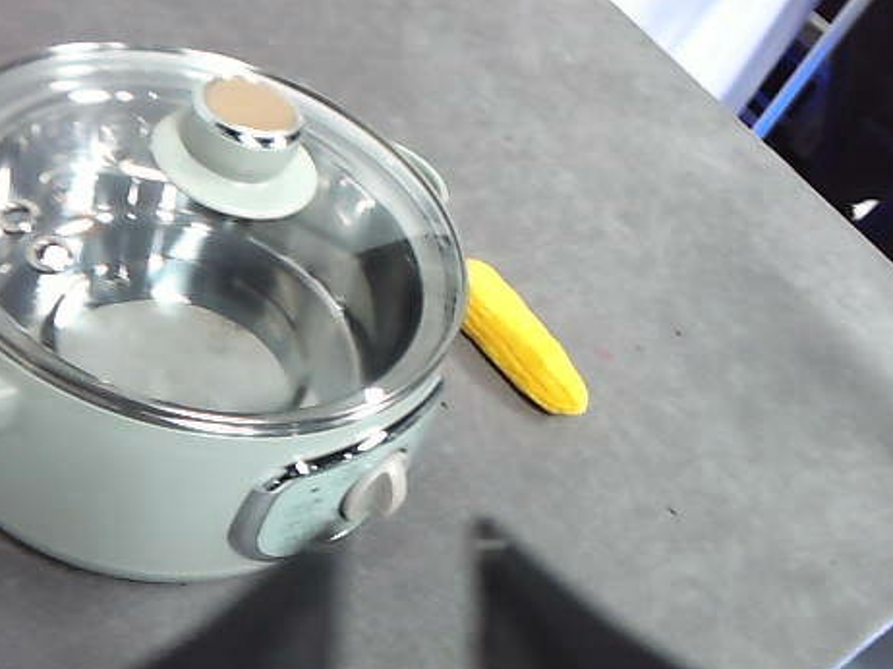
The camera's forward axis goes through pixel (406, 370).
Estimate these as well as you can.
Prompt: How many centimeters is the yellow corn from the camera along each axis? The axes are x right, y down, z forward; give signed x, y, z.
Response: 6.3, -3.2, 58.0

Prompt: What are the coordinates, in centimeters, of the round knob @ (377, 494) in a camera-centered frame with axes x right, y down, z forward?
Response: -1.3, 5.5, 38.7

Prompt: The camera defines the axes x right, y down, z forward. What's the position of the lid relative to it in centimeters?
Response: -12.4, -7.4, 46.9

